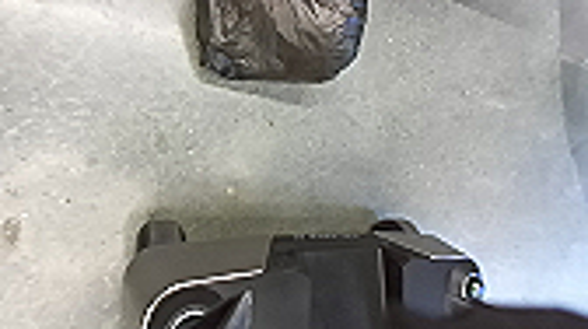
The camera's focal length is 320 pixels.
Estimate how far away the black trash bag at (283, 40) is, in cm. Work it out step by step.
Real span ≈ 28.8 cm
Opposite edges: (201, 40), (358, 40)
Span in the image = 358 - 201 = 157 px
Depth = focal length * real span / span in the image = 320 * 28.8 / 157 = 58.7 cm
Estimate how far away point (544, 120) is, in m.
1.30
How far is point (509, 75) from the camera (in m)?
1.17
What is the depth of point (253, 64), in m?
0.62
